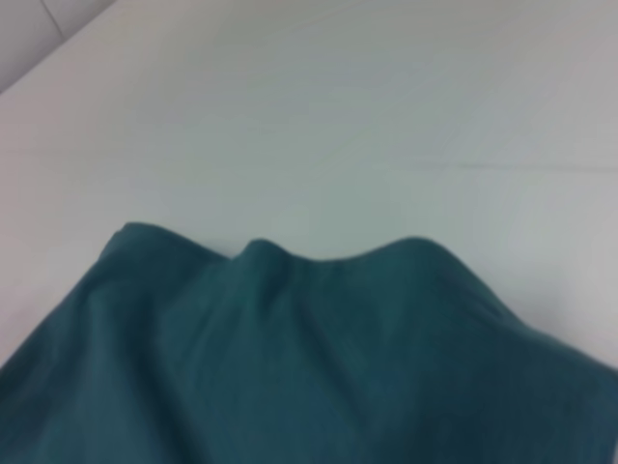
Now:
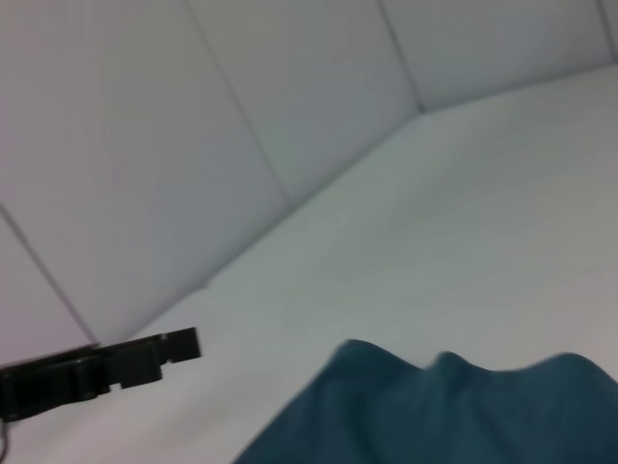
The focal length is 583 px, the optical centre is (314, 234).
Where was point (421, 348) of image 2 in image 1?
[228, 233]
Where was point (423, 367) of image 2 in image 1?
[232, 257]
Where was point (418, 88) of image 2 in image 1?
out of view
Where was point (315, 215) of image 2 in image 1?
[91, 49]
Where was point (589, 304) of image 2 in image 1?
[432, 171]
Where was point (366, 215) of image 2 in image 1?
[158, 50]
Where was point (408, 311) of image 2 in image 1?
[212, 182]
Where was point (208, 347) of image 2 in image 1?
out of view
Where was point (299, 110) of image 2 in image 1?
out of view
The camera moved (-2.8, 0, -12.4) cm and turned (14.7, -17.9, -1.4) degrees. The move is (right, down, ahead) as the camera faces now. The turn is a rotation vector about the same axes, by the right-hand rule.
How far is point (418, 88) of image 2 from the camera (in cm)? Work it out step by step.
Same point in image 1: out of view, so can't triangulate
Depth by eye: about 113.8 cm
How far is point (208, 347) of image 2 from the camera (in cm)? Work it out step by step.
Same point in image 1: out of view, so can't triangulate
Depth by eye: about 65.4 cm
